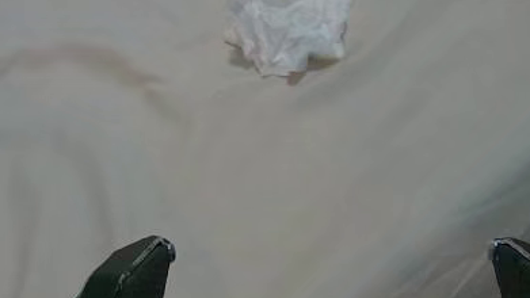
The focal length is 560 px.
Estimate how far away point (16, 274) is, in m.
0.277
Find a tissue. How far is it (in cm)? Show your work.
Pixel: (288, 31)
Edges: (227, 33), (344, 35)
Span in the image = sqrt((344 - 227)**2 + (35 - 33)**2) = 117 px
True span ~ 7.2 cm
Distance = focal length * true span / span in the image = 560 * 7.2 / 117 = 34.5 cm
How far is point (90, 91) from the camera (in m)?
0.348
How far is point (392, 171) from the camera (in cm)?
27.6
